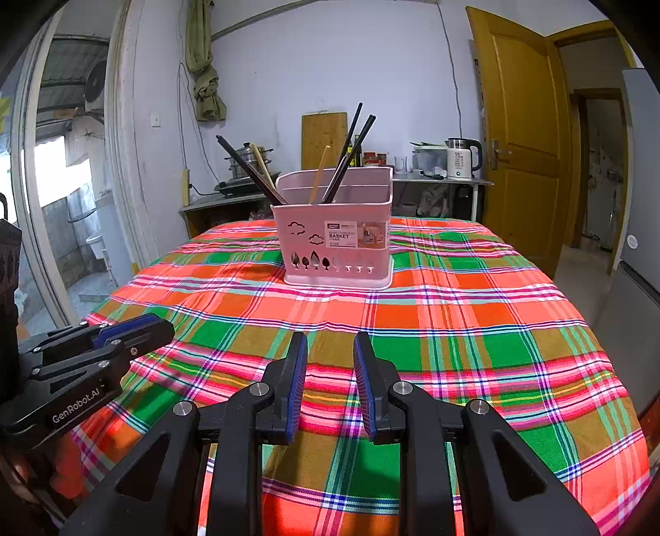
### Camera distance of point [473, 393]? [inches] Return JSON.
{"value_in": 6.2}

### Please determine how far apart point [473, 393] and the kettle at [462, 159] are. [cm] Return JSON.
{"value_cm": 133.4}

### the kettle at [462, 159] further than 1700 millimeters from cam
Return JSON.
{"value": false}

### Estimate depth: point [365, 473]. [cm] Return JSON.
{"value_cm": 12.1}

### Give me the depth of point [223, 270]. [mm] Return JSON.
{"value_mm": 390}

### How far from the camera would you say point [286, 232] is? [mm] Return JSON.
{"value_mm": 314}

